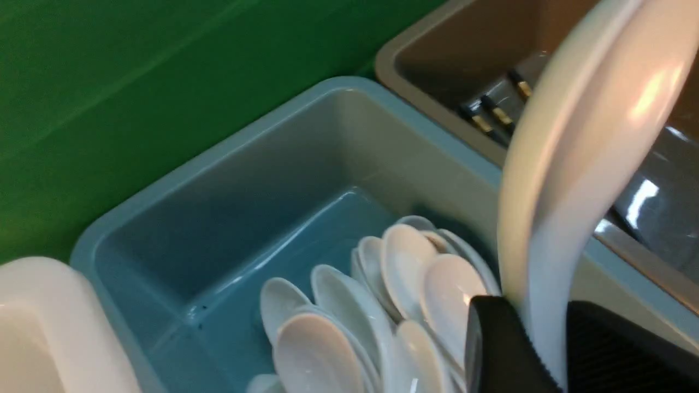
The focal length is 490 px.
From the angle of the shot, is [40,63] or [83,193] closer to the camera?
[40,63]

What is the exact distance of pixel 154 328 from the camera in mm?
281

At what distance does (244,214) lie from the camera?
0.333 meters

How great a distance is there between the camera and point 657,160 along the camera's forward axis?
1.230 ft

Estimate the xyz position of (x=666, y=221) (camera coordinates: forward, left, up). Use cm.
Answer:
(34.6, -22.0, -1.3)

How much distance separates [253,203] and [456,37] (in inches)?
7.92

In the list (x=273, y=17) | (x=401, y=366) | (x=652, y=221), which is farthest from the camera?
(x=652, y=221)

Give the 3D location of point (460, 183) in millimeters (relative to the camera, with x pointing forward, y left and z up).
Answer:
(297, -65, 11)

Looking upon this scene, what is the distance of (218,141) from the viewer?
1.009ft

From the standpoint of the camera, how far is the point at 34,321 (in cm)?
18.1

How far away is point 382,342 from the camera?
0.253m

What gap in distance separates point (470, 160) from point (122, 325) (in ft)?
0.662

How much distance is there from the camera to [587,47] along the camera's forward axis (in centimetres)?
10.4

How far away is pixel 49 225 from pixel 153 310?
0.073 m

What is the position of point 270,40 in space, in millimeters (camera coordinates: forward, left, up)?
(301, 49, 99)

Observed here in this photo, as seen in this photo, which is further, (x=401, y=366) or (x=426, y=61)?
(x=426, y=61)

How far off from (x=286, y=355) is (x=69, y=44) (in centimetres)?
17.7

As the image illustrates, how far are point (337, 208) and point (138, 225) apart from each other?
0.141 meters

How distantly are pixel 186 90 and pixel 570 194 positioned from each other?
22.7 cm

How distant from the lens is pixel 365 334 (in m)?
0.260

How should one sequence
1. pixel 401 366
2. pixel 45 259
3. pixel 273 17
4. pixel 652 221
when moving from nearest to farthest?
pixel 45 259 → pixel 401 366 → pixel 273 17 → pixel 652 221

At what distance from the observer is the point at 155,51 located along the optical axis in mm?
256
